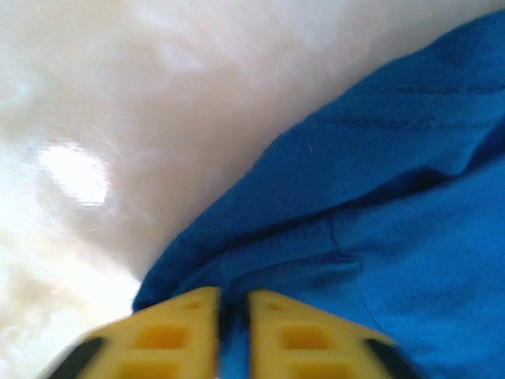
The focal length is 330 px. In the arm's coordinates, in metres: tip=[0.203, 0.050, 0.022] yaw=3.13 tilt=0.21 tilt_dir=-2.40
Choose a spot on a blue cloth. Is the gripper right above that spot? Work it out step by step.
Blue cloth: at (388, 233)
Where the gripper would land: (234, 301)
Gap right in the picture: about 0.051 m
Gap up in the picture: about 0.016 m
Picture right, in the arm's axes = (cos(yaw), sin(yaw)) = (cos(3.13), sin(3.13)) = (-1.000, 0.012)
Picture up, in the arm's axes = (-sin(yaw), cos(yaw)) = (-0.012, -1.000)
Move = gap right * picture right + gap up * picture up = 0.051 * (-1.000, 0.012) + 0.016 * (-0.012, -1.000) = (-0.051, -0.015) m
Goal = tip + move = (0.203, 0.050) + (-0.051, -0.015) = (0.152, 0.035) m
Length of the move = sqrt((-0.051)^2 + (-0.015)^2) = 0.053 m
Lined up (within 0.02 m)? 0.053 >= 0.02, so no
